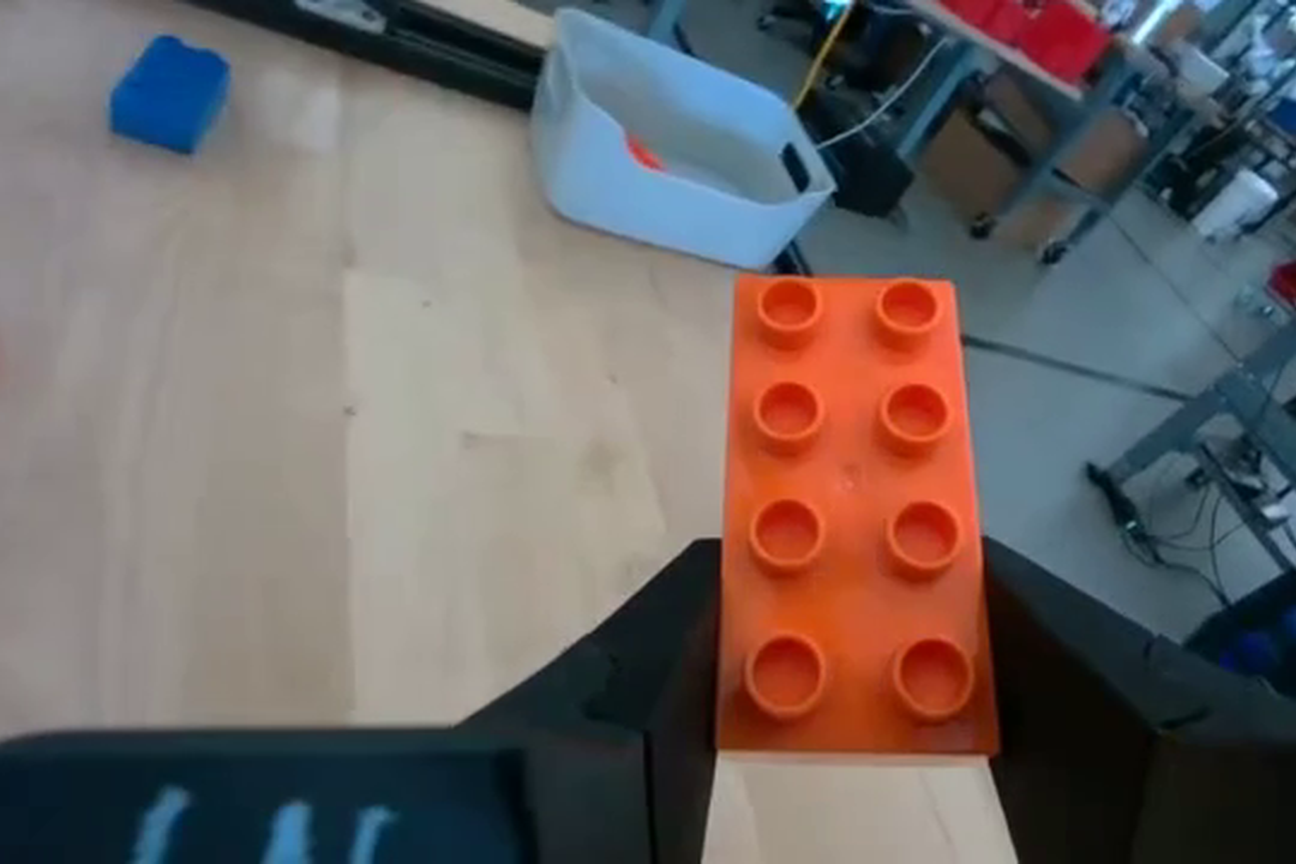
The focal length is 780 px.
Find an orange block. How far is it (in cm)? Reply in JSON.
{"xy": [858, 663], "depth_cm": 8.7}
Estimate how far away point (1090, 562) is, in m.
2.23
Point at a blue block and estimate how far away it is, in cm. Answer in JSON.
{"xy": [169, 94], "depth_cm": 36.3}
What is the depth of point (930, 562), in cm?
8.8
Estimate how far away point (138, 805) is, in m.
0.04
